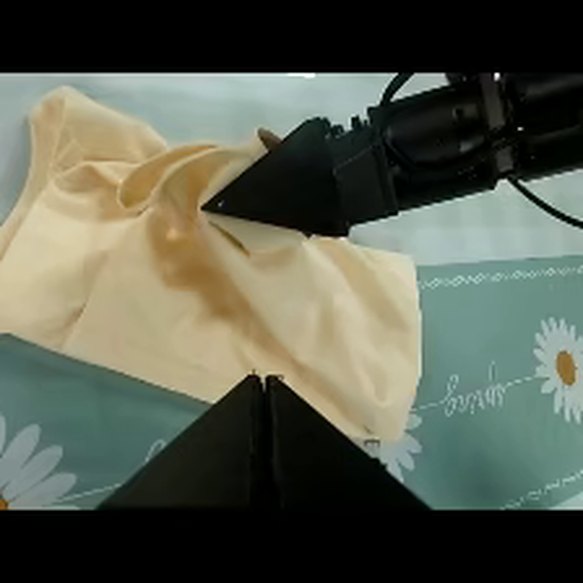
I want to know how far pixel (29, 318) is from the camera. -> 395 millimetres
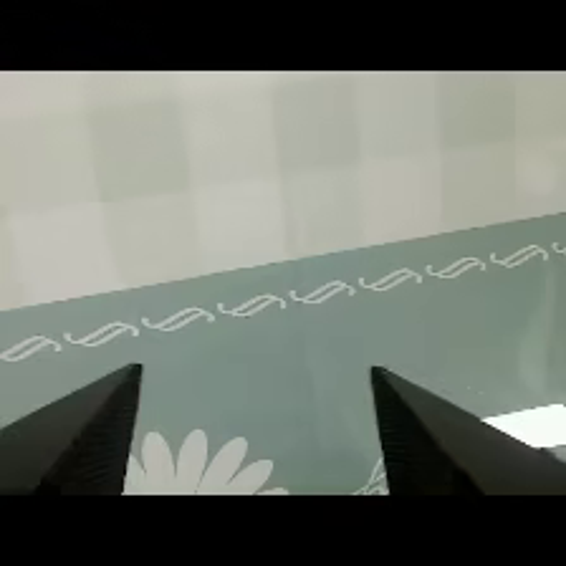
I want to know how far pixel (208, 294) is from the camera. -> 282 millimetres
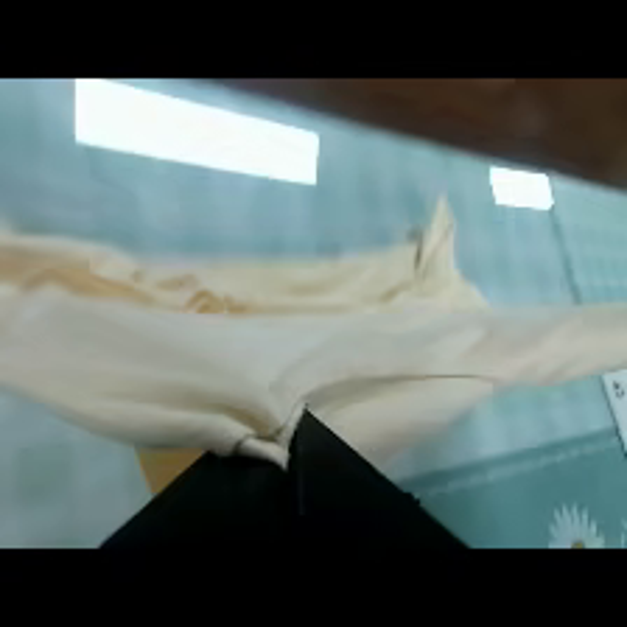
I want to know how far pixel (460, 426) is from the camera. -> 756 millimetres
